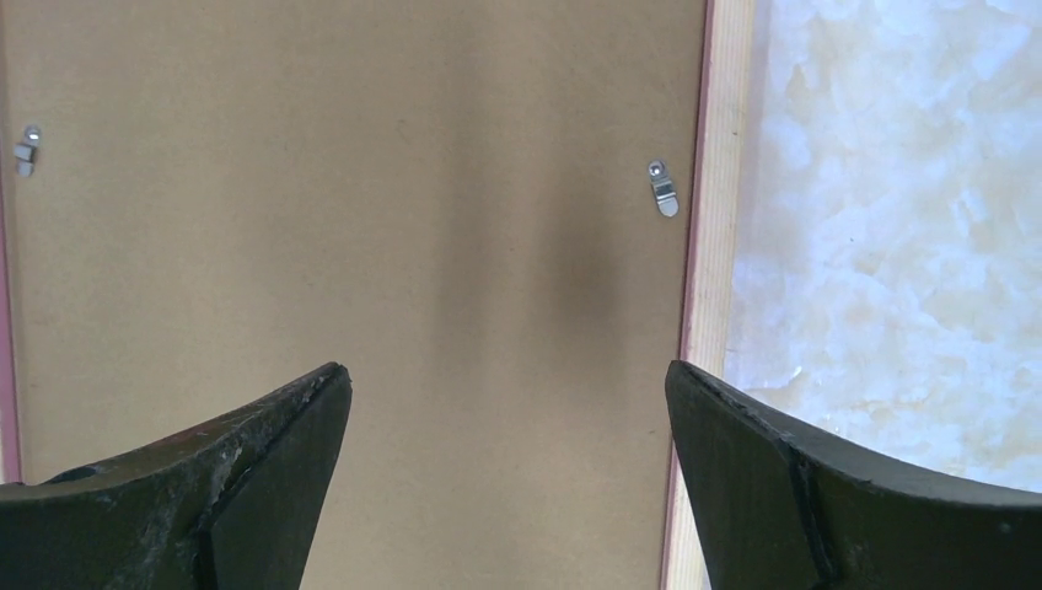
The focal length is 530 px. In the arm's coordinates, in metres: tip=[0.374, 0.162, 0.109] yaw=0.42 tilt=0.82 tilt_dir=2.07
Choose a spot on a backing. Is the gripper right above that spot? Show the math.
Backing: pixel (369, 221)
Where the gripper would land: (528, 334)
Offset right in the image: about -0.072 m
Offset up in the image: about 0.050 m
Image right, in the arm's axes = (cos(yaw), sin(yaw)) = (cos(0.42), sin(0.42)) = (0.913, 0.408)
Image up, in the arm's axes = (-sin(yaw), cos(yaw)) = (-0.408, 0.913)
Move = offset right * image right + offset up * image up = -0.072 * (0.913, 0.408) + 0.050 * (-0.408, 0.913) = (-0.086, 0.016) m
Target = tip + move = (0.374, 0.162) + (-0.086, 0.016) = (0.288, 0.178) m
Distance to move = sqrt((-0.086)^2 + 0.016^2) = 0.087 m
Lined up (within 0.02 m)? 0.087 >= 0.02, so no
